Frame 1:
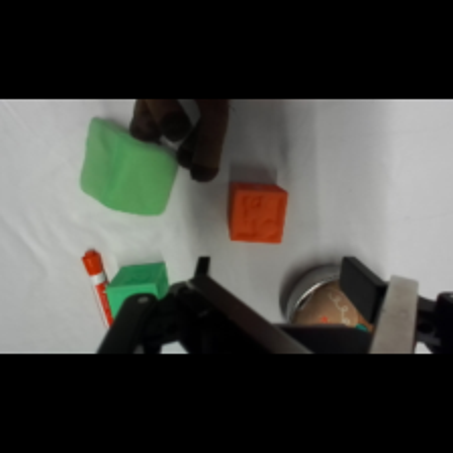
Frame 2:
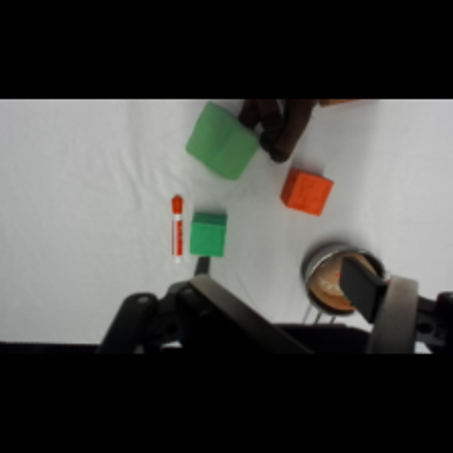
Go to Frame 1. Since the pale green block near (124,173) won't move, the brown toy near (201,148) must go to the left in the image to meet it.
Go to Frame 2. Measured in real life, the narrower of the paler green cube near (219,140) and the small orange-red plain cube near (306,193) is the small orange-red plain cube.
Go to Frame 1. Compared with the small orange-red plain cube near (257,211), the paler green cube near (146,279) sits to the left in the photo.
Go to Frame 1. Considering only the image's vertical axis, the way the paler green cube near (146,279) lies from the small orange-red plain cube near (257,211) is down.
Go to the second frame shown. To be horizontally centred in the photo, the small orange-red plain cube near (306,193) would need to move left.
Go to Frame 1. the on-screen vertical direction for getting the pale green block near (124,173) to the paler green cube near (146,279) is down
